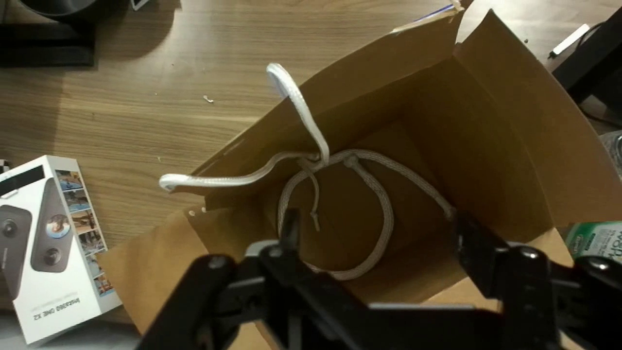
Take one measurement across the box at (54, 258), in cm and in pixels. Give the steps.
Real size ~ 22.6 cm
Opposite edges: (23, 165), (76, 324)
Size in the image = sqrt((76 - 23)**2 + (324 - 165)**2) = 168 px
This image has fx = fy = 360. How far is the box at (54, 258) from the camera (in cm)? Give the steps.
Distance from the camera = focal length * real size / size in the image = 360 * 22.6 / 168 = 48.4 cm
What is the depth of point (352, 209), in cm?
51.0
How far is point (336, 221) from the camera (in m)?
0.512
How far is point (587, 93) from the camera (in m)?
0.456
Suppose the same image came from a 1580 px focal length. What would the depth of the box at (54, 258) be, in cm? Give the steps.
Distance from the camera = focal length * real size / size in the image = 1580 * 22.6 / 168 = 212.5 cm
